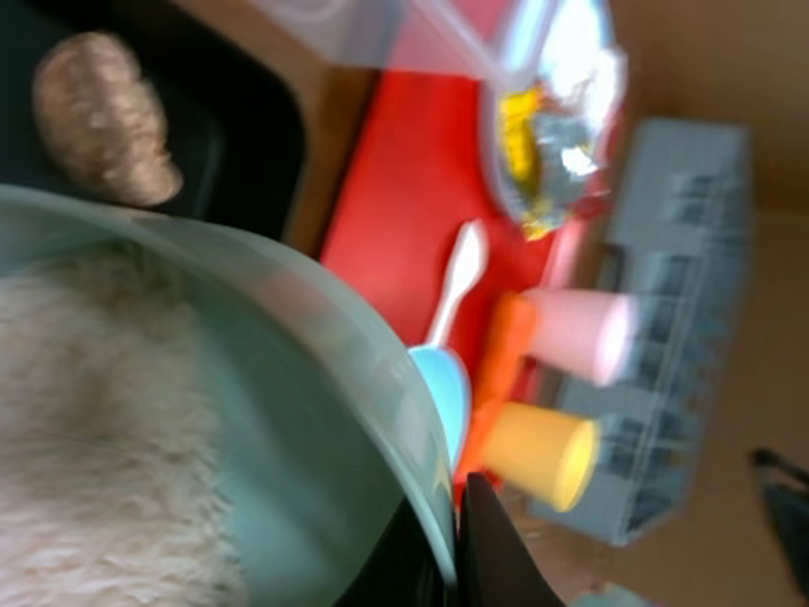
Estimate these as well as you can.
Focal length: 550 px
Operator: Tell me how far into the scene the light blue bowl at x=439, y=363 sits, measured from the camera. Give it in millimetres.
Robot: The camera is 323 millimetres from the light blue bowl at x=439, y=363.
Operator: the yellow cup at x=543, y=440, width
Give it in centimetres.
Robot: About 8.8 centimetres, judging by the image.
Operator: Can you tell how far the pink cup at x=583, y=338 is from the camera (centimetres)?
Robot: I'd estimate 41.8 centimetres.
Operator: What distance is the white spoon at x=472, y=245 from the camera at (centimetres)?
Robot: Roughly 36.9 centimetres.
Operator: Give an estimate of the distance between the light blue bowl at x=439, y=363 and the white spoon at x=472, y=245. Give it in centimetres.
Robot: About 9.0 centimetres.
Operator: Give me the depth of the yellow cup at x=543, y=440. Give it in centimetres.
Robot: Roughly 41.8 centimetres.
